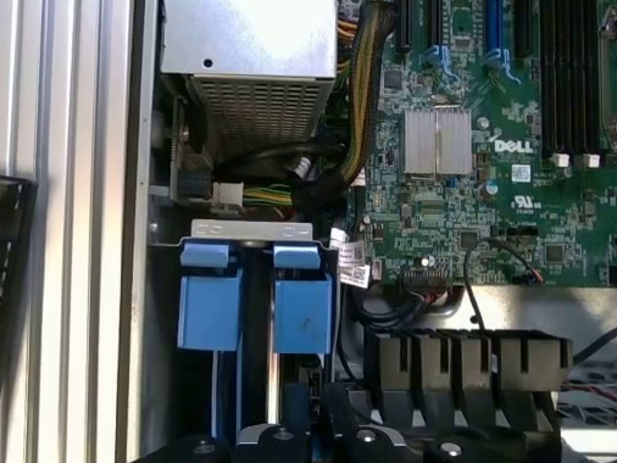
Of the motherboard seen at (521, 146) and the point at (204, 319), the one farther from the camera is the motherboard seen at (521, 146).
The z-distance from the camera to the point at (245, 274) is 18.7 centimeters.
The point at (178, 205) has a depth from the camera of 19.3 centimeters.
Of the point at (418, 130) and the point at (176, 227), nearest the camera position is the point at (176, 227).
